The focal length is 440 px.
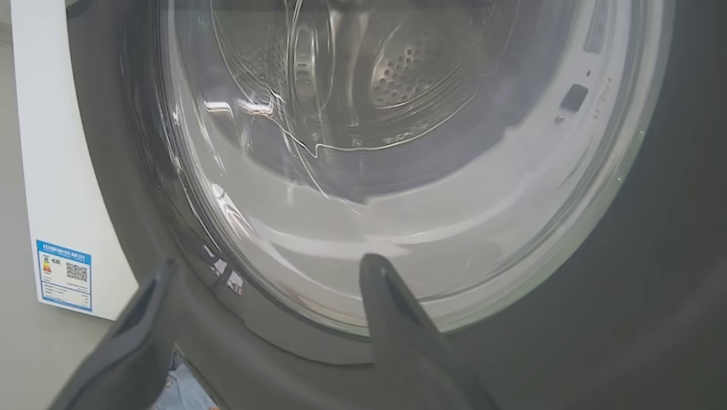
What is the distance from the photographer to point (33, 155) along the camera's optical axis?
1.280 feet

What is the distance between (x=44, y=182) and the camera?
16.06 inches

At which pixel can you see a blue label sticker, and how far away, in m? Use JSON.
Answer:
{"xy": [63, 275], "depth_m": 0.485}

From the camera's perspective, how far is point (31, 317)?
514 mm

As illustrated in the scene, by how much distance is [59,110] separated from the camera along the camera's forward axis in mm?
365

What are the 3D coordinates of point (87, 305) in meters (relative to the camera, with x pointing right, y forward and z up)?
(-0.348, 0.516, -0.129)

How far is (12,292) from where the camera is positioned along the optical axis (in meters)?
0.525

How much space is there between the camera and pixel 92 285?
1.627ft

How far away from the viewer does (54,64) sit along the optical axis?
1.117 feet

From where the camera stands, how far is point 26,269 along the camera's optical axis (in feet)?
1.826
